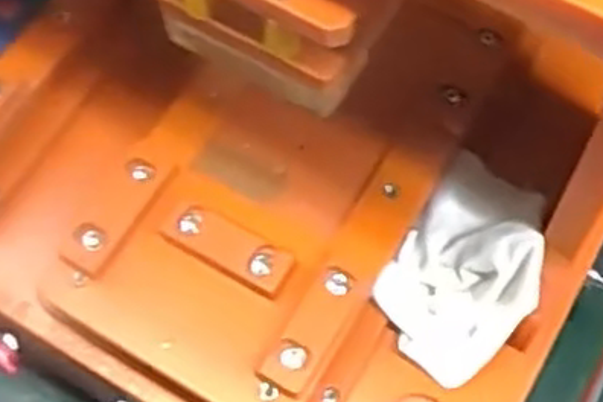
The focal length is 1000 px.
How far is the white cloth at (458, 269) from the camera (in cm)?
41.7
